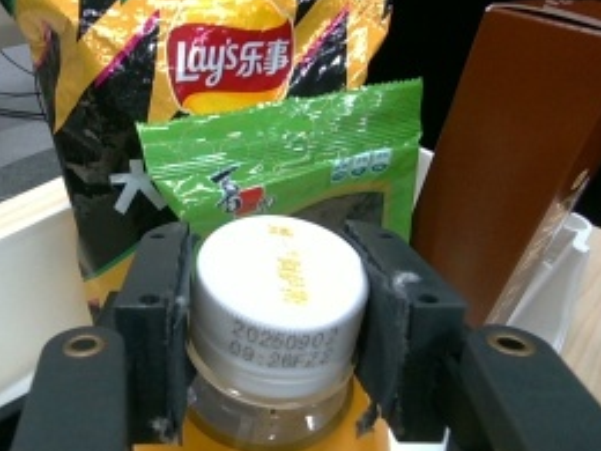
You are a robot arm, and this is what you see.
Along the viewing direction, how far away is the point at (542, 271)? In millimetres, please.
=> Around 292 millimetres.
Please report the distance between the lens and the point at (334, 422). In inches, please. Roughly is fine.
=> Looks like 3 inches.
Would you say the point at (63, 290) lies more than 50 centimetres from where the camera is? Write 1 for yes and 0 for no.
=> 0
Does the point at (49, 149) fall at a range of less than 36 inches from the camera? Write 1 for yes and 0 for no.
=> 0
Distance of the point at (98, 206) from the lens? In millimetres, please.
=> The point at (98, 206) sits about 190 millimetres away.
